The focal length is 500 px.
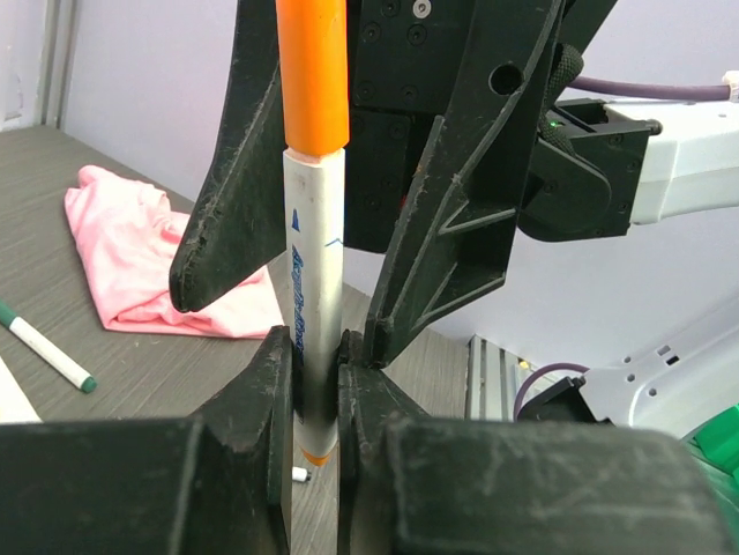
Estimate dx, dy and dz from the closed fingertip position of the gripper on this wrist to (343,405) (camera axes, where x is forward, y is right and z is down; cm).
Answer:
(-5.8, 1.2, 0.4)

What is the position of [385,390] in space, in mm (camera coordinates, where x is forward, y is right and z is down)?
(98, 3, 22)

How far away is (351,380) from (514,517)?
2.85 inches

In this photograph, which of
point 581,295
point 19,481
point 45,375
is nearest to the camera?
point 19,481

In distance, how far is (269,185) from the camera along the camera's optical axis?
0.494 feet

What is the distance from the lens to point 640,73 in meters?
0.56

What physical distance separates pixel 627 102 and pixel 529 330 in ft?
1.55

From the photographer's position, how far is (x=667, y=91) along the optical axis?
283 mm

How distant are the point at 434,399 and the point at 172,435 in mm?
566

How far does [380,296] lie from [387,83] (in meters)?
0.08

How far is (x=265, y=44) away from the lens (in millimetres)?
149

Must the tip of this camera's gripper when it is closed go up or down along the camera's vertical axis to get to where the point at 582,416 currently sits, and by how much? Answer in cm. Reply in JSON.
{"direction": "down", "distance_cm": 8.8}

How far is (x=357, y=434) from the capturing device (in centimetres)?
7.3

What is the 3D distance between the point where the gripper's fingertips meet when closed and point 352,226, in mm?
54

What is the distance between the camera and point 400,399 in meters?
0.09

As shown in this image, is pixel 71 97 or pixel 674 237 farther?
pixel 71 97

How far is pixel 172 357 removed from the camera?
448mm

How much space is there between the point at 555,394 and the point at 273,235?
33.4 cm

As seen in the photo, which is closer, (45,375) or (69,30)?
(45,375)

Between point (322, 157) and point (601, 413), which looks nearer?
point (322, 157)

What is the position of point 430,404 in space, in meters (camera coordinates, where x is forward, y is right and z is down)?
(0.572, 0.067, 0.143)

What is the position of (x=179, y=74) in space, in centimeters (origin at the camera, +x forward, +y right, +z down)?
(66.4, -26.2, -27.9)

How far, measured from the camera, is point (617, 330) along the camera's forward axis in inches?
27.07

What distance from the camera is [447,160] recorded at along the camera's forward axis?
0.13 m

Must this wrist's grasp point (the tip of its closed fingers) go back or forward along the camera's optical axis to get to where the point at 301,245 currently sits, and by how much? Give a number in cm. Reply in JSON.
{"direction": "back", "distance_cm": 4.7}

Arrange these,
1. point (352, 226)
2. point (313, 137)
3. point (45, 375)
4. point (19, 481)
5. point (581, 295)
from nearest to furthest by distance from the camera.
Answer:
point (19, 481) → point (313, 137) → point (352, 226) → point (45, 375) → point (581, 295)

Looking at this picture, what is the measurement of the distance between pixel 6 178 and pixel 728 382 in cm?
72.3
